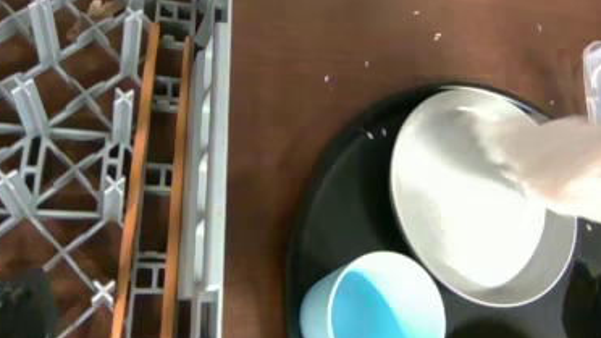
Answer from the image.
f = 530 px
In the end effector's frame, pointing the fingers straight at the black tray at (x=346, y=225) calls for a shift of 2.6 cm right and 19.3 cm down.
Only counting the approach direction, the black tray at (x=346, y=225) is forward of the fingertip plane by 26.0 cm.
